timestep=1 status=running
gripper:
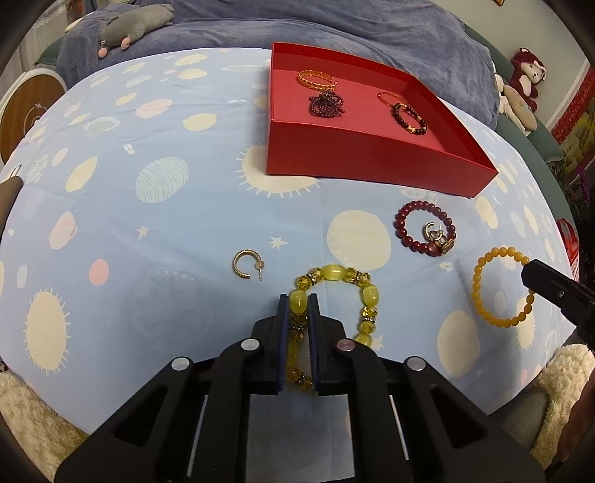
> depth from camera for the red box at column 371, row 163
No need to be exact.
6 inches
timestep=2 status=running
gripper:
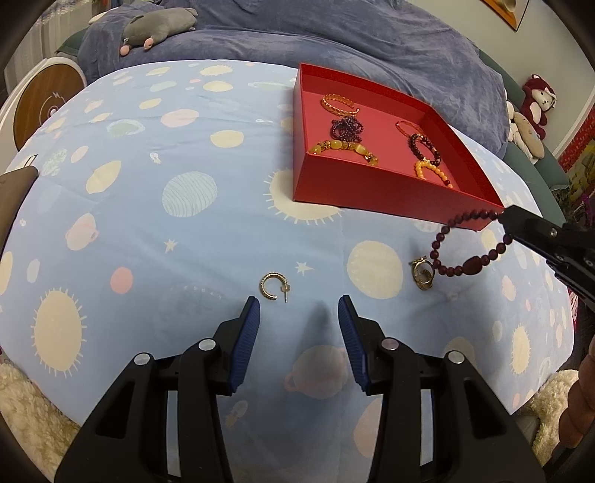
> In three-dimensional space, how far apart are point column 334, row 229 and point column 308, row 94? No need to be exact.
10 inches
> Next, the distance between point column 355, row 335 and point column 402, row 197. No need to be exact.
5 inches
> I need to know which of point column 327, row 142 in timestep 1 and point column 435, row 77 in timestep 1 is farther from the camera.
point column 435, row 77 in timestep 1
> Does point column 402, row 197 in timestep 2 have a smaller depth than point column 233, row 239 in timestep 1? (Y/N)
N
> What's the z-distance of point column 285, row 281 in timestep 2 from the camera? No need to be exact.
6 inches
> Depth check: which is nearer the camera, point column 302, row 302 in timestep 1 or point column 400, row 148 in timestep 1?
point column 302, row 302 in timestep 1
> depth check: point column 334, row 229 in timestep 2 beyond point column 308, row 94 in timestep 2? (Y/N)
N
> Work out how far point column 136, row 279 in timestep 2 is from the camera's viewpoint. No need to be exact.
5 inches
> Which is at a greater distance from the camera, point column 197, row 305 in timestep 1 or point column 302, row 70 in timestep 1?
point column 302, row 70 in timestep 1
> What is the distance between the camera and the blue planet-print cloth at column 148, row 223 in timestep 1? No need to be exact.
5 inches
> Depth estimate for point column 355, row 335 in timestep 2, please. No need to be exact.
3 inches
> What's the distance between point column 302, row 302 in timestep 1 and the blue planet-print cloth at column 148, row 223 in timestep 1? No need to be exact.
5 inches
